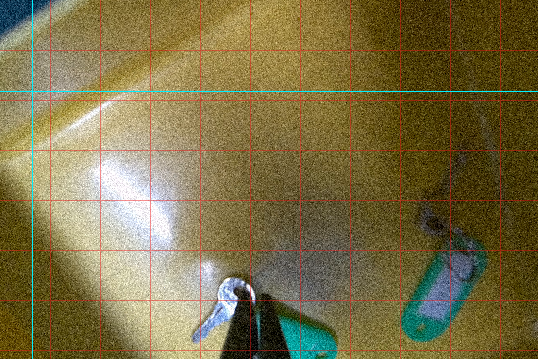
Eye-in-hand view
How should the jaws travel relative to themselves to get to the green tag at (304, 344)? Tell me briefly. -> You'd move 3cm to the right, 3cm down and 1cm forward.
